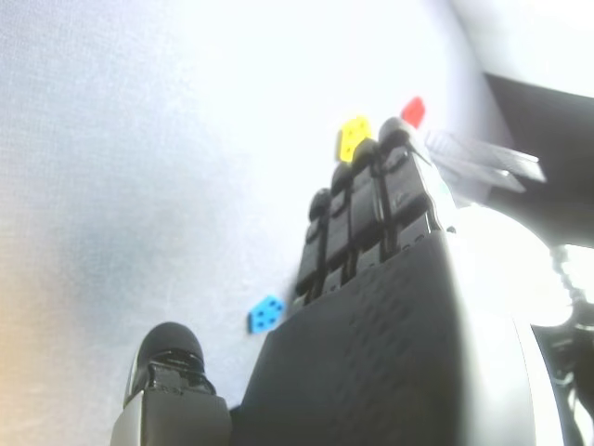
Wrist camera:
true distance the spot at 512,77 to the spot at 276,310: 52 centimeters
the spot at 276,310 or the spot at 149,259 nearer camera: the spot at 149,259
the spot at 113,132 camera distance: 19 centimeters
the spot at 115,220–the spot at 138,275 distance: 5 centimeters
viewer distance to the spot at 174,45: 20 centimeters
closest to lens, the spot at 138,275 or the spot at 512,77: the spot at 138,275
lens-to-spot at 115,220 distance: 21 centimeters
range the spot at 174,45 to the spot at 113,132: 7 centimeters
